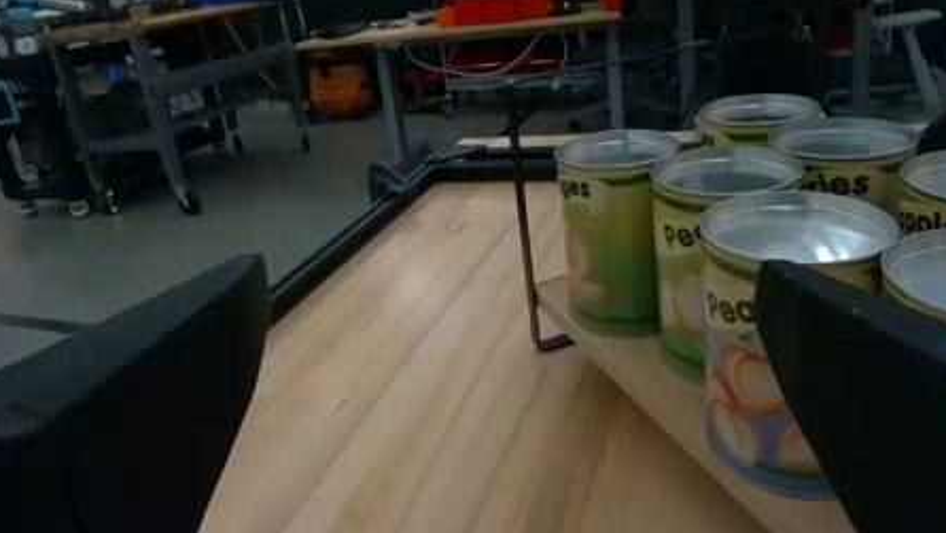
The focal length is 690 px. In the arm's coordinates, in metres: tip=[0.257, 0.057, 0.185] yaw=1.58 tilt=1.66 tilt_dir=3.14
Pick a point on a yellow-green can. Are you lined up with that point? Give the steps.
Yellow-green can: pixel (705, 177)
Spot straight below the gripper: below the picture
Gap right in the picture ≈ 0.097 m
Gap up in the picture ≈ 0.210 m
Picture right, in the arm's axes = (cos(yaw), sin(yaw)) = (cos(1.58), sin(1.58)) = (-0.009, 1.000)
Picture up, in the arm's axes = (-sin(yaw), cos(yaw)) = (-1.000, -0.009)
Move = gap right × picture right + gap up × picture up = 0.097 × (-0.009, 1.000) + 0.210 × (-1.000, -0.009) = (-0.211, 0.095) m
Target = tip + move = (0.257, 0.057) + (-0.211, 0.095) = (0.046, 0.152) m
Length of the move = √((-0.211)² + 0.095²) = 0.231 m
Lined up (within 0.02 m)? 0.231 ≥ 0.02, so no
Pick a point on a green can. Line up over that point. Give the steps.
Green can: pixel (739, 119)
Spot straight below the gripper: below the picture
Gap right in the picture ≈ 0.146 m
Gap up in the picture ≈ 0.297 m
Picture right, in the arm's axes = (cos(yaw), sin(yaw)) = (cos(1.58), sin(1.58)) = (-0.009, 1.000)
Picture up, in the arm's axes = (-sin(yaw), cos(yaw)) = (-1.000, -0.009)
Move = gap right × picture right + gap up × picture up = 0.146 × (-0.009, 1.000) + 0.297 × (-1.000, -0.009) = (-0.298, 0.143) m
Target = tip + move = (0.257, 0.057) + (-0.298, 0.143) = (-0.041, 0.200) m
Length of the move = √((-0.298)² + 0.143²) = 0.331 m
Lined up before the move (within 0.02 m)? 0.331 ≥ 0.02, so no
